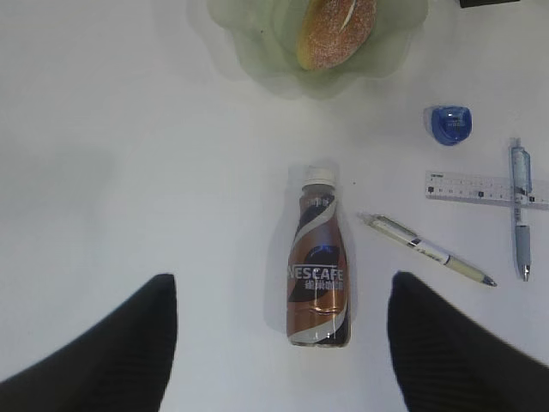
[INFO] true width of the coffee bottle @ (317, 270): 5.4 cm
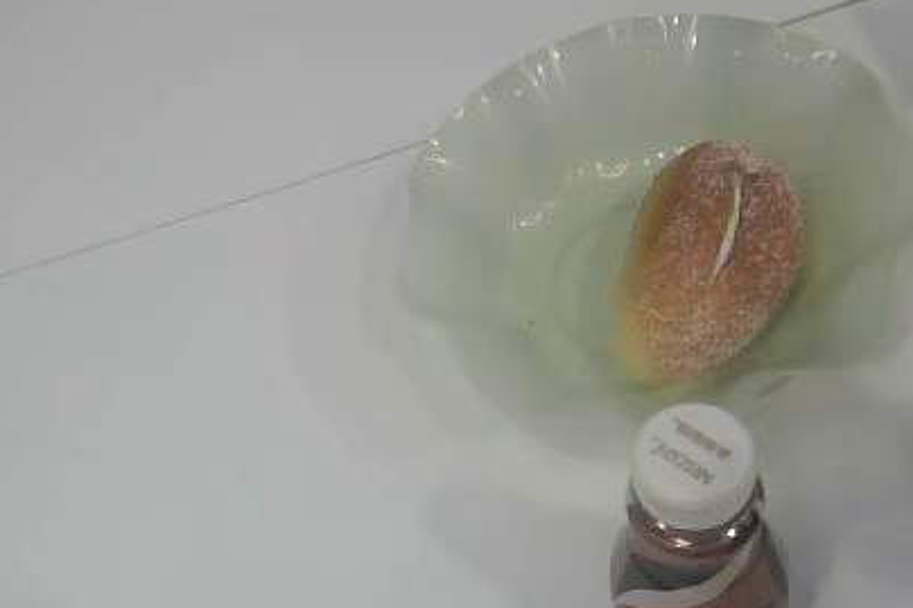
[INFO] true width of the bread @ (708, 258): 6.5 cm
